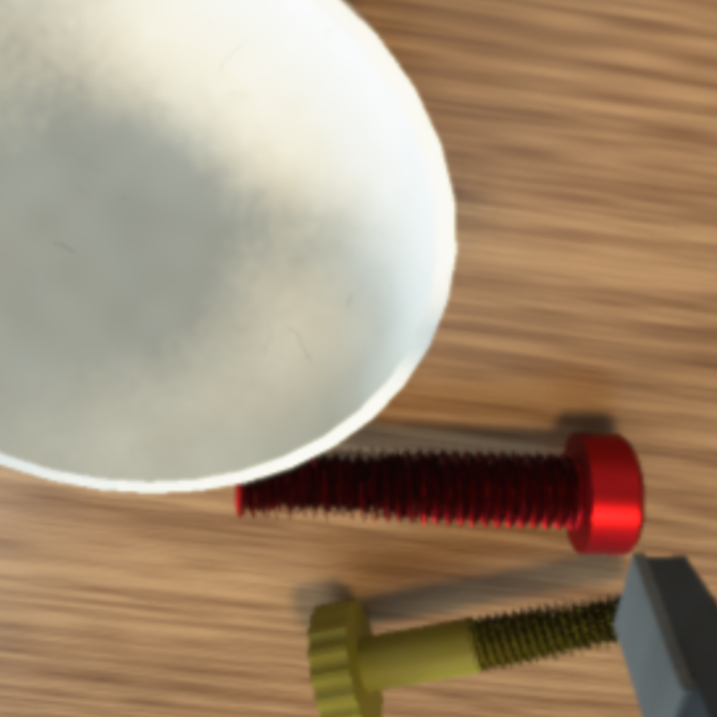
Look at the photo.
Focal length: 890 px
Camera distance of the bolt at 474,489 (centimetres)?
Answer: 23.5 centimetres.
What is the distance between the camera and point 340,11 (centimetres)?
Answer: 12.7 centimetres, roughly.
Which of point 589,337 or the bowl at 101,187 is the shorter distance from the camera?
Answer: That's the bowl at 101,187.
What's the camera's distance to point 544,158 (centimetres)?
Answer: It's about 19.7 centimetres away.
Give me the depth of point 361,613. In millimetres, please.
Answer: Its depth is about 298 millimetres.
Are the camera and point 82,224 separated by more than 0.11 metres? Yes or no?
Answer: Yes
